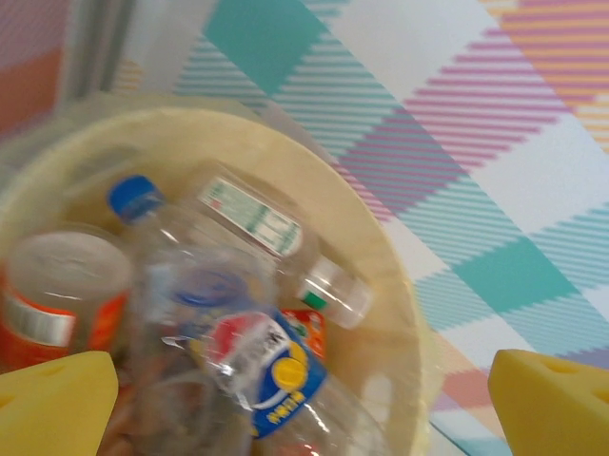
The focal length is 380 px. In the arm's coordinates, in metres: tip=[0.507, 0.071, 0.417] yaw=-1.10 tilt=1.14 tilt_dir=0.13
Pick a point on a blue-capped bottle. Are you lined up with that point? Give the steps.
Blue-capped bottle: at (134, 197)
Where the gripper would land if lowered straight down: (126, 425)
Offset right in the picture ~ -0.033 m, ignoring height (the point only appears right of the landing spot because of the viewpoint)
Offset up in the picture ~ 0.120 m
Picture right, in the arm's axes = (cos(yaw), sin(yaw)) = (cos(-1.10), sin(-1.10)) = (0.454, -0.891)
Picture up, in the arm's axes = (-sin(yaw), cos(yaw)) = (0.891, 0.454)
Move = offset right * picture right + offset up * picture up = -0.033 * (0.454, -0.891) + 0.120 * (0.891, 0.454) = (0.092, 0.084) m
Goal = tip + move = (0.507, 0.071) + (0.092, 0.084) = (0.599, 0.155) m
Length of the move = sqrt(0.092**2 + 0.084**2) = 0.125 m
Lined up (within 0.02 m)? 0.125 >= 0.02, so no
